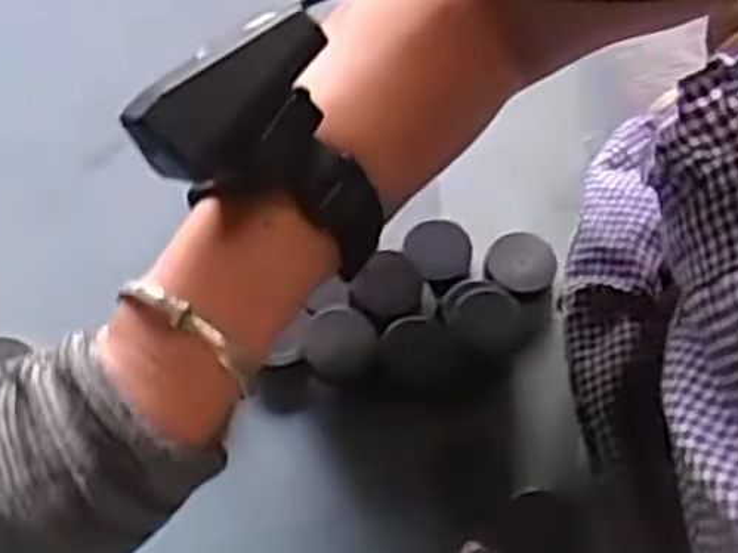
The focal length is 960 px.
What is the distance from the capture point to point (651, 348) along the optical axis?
413 millimetres

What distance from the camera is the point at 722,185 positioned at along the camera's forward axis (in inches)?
10.81

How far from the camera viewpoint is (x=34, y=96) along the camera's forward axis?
1.609ft

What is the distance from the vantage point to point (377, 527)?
0.410 metres

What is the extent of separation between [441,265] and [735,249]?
0.197 metres

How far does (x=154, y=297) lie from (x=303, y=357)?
11.4 centimetres

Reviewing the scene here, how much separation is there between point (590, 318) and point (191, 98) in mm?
195

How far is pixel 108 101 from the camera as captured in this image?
19.86 inches

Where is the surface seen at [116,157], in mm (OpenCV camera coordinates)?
(-131, -62, 493)

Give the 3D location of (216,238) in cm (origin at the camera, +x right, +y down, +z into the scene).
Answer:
(-5.3, -1.3, 33.2)

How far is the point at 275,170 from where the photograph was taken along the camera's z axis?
332 millimetres

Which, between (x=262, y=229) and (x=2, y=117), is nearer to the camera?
(x=262, y=229)

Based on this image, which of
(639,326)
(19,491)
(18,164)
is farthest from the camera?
(18,164)

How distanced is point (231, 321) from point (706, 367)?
0.156 m

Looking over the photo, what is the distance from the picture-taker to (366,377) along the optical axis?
427 mm

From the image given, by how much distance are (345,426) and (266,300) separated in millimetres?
101

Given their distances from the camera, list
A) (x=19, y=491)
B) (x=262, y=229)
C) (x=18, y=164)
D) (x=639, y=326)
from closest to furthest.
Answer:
(x=19, y=491) → (x=262, y=229) → (x=639, y=326) → (x=18, y=164)

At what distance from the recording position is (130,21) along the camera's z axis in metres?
0.528

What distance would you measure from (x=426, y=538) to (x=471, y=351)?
0.278 ft

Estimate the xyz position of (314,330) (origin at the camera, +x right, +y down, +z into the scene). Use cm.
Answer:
(-2.4, 2.4, 42.4)

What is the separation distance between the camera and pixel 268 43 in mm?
321

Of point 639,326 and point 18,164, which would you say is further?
point 18,164

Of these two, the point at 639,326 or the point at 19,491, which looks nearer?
the point at 19,491
